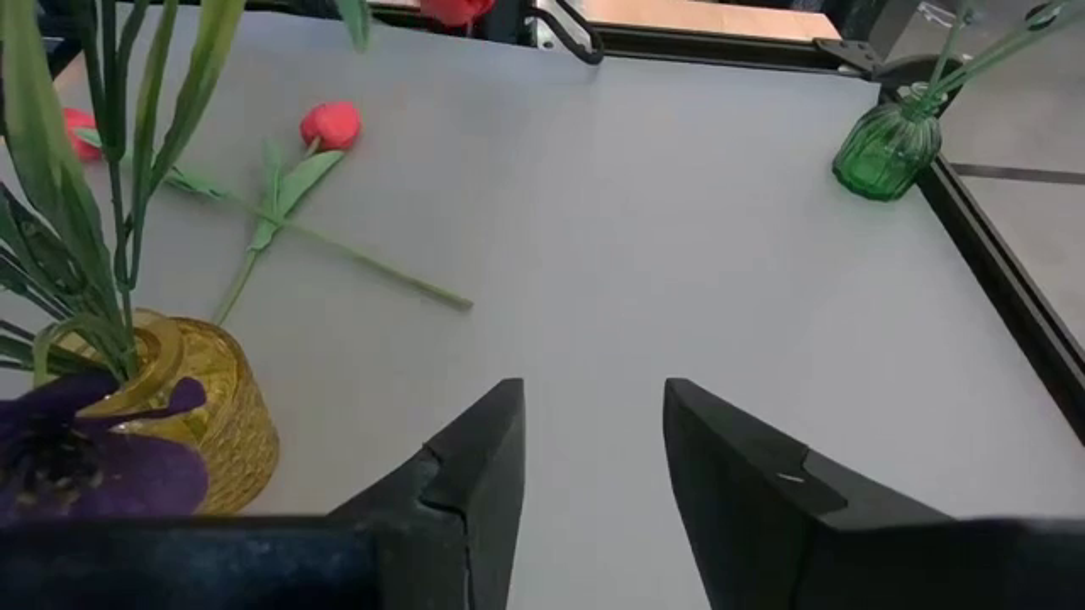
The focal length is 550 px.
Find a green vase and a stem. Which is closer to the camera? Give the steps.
Green vase: pixel (890, 146), depth ≈ 42.2 cm
Stem: pixel (250, 255), depth ≈ 34.1 cm
Compare the depths: 34.1 < 42.2
Answer: stem
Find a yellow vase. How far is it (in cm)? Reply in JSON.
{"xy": [187, 348], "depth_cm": 21.1}
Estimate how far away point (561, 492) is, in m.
0.280
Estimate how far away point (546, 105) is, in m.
0.466
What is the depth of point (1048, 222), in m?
1.842
